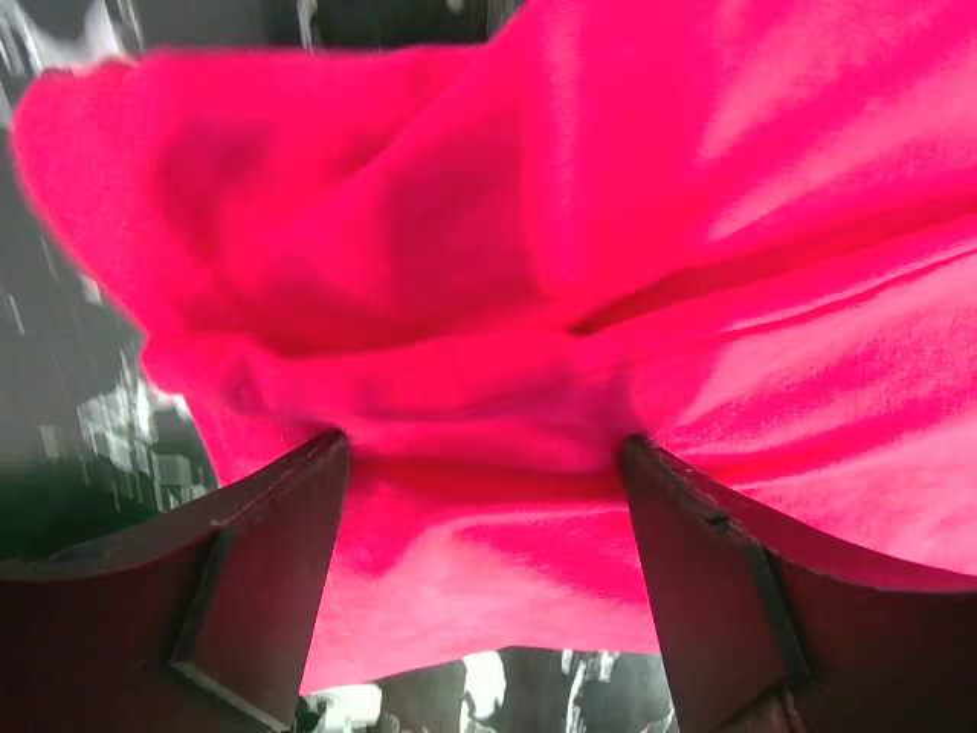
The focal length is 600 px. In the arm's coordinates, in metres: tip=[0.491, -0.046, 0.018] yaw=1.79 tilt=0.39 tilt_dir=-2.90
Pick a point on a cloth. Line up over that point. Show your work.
Cloth: at (680, 222)
Where the gripper would land: (483, 449)
Error right in the picture ≈ 0.038 m
Error up in the picture ≈ 0.059 m
Picture right, in the arm's axes = (cos(yaw), sin(yaw)) = (cos(1.79), sin(1.79)) = (-0.217, 0.976)
Picture up, in the arm's axes = (-sin(yaw), cos(yaw)) = (-0.976, -0.217)
Move = error right · picture right + error up · picture up = 0.038 · (-0.217, 0.976) + 0.059 · (-0.976, -0.217) = (-0.066, 0.024) m
Target = tip + move = (0.491, -0.046) + (-0.066, 0.024) = (0.425, -0.022) m
Distance to move = √((-0.066)² + 0.024²) = 0.070 m
Already lined up (within 0.02 m)? 0.070 ≥ 0.02, so no
